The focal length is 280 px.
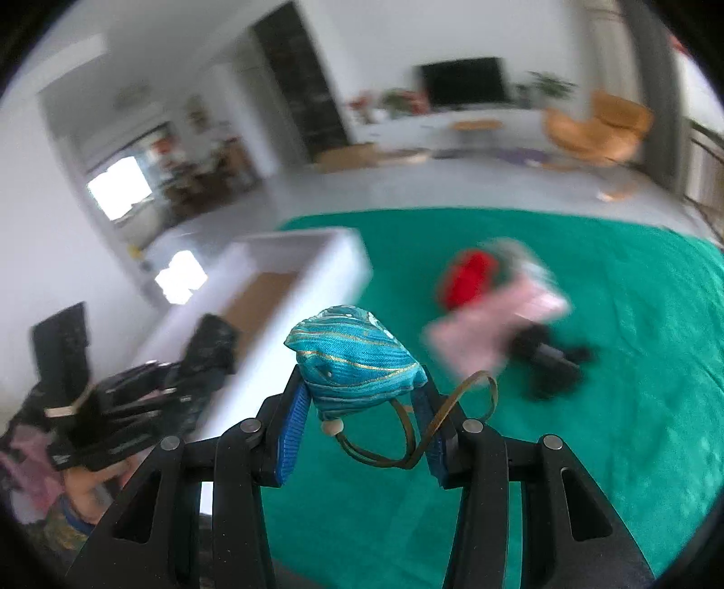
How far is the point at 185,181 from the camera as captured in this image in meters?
3.897

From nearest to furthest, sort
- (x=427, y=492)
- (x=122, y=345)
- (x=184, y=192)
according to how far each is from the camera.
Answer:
1. (x=427, y=492)
2. (x=122, y=345)
3. (x=184, y=192)

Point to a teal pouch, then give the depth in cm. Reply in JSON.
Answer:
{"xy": [353, 363], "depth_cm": 9.6}

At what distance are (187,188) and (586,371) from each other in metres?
5.339

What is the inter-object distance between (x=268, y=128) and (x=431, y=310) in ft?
13.067

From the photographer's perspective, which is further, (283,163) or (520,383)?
(283,163)

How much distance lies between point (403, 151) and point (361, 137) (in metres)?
0.551

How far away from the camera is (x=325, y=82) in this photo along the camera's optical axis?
2.476 metres

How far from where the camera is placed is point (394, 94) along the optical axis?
2350 millimetres

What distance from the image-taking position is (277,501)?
0.257 m

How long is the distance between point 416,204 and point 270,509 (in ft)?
6.196

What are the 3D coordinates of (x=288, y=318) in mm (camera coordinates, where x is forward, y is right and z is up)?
(343, -88, -23)

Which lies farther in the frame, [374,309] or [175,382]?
[374,309]

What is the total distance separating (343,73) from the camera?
235.7 centimetres

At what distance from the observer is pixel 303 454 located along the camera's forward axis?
0.971ft

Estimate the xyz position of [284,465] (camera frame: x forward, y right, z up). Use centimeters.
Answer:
(6.7, -2.1, -4.7)

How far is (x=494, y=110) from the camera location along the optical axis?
1.908 m

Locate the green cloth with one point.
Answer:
[611, 431]

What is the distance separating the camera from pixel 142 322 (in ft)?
6.288
